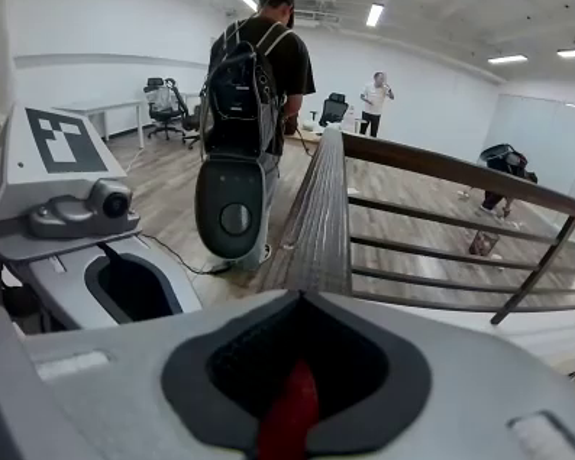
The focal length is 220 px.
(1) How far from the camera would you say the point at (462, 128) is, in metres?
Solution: 4.292 m.
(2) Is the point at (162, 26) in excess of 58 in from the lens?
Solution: Yep.
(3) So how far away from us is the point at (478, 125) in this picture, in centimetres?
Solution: 412.0 cm.
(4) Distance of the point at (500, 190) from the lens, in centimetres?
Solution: 59.1 cm.
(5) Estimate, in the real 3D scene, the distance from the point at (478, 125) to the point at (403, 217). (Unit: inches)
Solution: 194.3 in.
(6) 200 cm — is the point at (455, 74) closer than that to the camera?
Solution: Nope.
